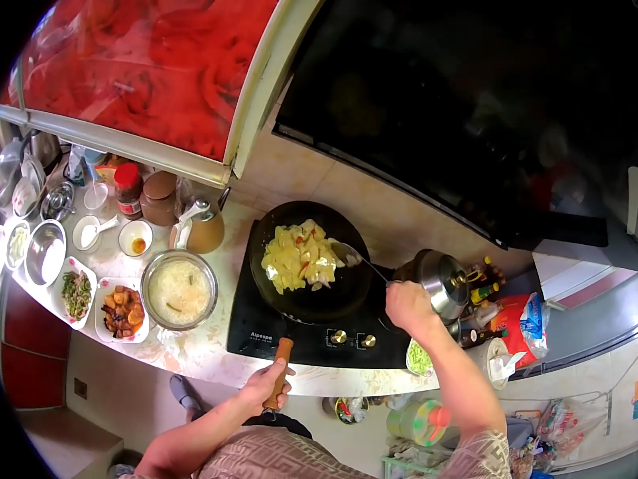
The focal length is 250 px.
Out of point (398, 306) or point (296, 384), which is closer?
point (398, 306)

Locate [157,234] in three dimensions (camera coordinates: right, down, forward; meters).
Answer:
(-0.498, -0.014, 0.635)

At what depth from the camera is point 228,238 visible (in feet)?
2.331

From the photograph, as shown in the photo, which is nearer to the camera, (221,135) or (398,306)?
(221,135)

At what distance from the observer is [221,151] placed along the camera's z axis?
18.9 centimetres

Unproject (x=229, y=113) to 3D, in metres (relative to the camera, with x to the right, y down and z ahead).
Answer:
(-0.070, -0.094, 0.160)

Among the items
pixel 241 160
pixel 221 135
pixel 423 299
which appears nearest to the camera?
pixel 221 135

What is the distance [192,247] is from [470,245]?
1.007 m

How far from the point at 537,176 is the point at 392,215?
2.077 feet

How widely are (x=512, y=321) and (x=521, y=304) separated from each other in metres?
0.100

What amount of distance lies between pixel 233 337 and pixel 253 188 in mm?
440

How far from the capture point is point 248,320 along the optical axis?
623 millimetres

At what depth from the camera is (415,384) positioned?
69.9 cm

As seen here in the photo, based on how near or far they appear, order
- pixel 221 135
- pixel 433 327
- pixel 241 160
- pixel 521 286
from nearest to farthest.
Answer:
pixel 221 135
pixel 241 160
pixel 433 327
pixel 521 286

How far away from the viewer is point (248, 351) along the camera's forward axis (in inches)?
22.54

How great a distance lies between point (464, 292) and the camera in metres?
0.629

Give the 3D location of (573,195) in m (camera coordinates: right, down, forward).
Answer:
(1.003, -0.181, 0.561)

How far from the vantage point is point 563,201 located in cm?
54.1

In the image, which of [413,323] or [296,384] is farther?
[296,384]

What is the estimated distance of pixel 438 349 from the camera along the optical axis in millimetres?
317

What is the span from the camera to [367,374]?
0.669 m

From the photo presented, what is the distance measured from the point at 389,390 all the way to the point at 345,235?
0.523 meters

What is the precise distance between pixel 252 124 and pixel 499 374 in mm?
922
